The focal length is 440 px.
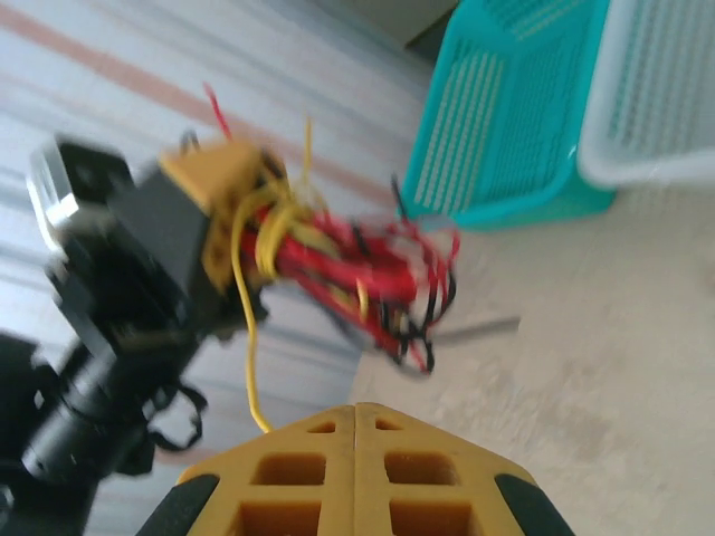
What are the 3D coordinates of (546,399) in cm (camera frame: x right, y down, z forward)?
(18.1, 12.6, 41.3)

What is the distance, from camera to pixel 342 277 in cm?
16.9

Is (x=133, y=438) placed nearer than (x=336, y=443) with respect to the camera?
No

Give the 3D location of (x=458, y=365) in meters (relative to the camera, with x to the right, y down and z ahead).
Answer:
(0.126, 0.122, 0.532)

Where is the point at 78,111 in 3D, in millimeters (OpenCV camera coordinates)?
(-396, -221, 625)

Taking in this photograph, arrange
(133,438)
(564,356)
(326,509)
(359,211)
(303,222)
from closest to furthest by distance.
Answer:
(326,509) → (303,222) → (133,438) → (564,356) → (359,211)

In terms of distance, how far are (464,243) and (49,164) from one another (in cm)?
48.9

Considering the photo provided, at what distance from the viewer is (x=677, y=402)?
1.048ft

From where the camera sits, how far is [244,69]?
72.3cm

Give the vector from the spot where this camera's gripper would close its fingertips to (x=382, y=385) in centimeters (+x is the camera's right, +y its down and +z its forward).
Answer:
(4.1, 14.7, 56.6)

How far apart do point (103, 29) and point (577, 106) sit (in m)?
0.650

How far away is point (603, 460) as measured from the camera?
1.150 ft

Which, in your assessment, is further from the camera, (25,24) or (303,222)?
(25,24)

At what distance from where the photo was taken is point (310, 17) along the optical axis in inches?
30.01

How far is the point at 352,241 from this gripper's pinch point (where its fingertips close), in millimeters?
91

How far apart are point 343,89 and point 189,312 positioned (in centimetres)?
70.4

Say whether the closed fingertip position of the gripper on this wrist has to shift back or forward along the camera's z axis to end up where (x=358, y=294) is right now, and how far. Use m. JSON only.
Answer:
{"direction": "forward", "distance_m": 0.074}

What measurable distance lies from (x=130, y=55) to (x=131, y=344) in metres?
0.635

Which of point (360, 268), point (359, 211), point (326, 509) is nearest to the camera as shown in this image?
point (326, 509)

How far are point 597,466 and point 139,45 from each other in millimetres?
778

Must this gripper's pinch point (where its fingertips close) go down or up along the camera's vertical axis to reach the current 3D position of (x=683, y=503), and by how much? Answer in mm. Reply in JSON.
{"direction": "down", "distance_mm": 128}

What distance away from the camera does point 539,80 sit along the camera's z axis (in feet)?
1.867

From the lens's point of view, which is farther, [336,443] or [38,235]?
[38,235]

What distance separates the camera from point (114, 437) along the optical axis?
0.222 m

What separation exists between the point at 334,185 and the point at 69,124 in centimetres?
41.3

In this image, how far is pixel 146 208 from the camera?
0.188m

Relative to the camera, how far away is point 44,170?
22.0cm
